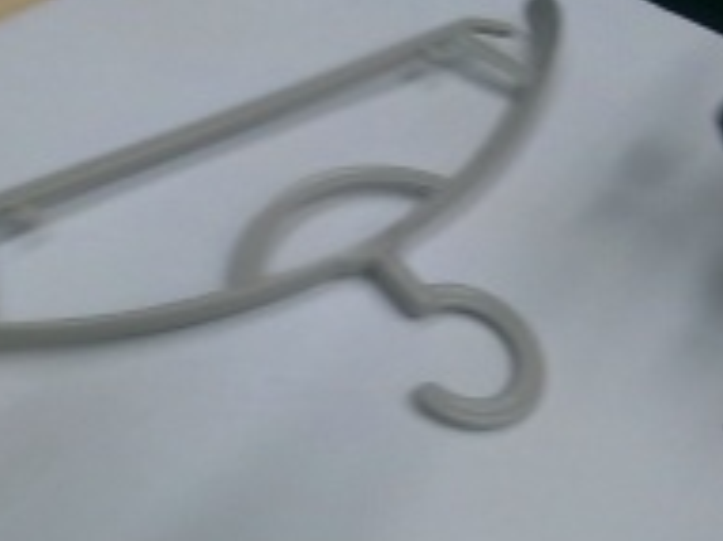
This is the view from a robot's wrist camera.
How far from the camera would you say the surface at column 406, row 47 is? It's roughly 0.462 meters from the lens.
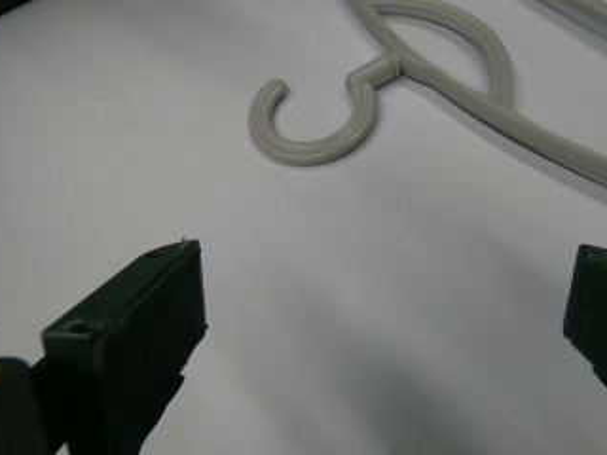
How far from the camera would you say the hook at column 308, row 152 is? It's roughly 0.197 meters from the lens.
